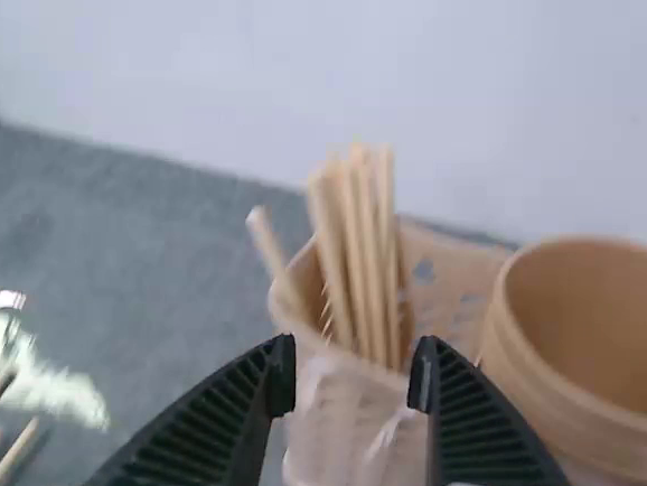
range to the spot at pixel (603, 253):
172 mm
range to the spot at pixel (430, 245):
217 mm
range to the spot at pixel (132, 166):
472 mm
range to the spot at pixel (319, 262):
212 mm
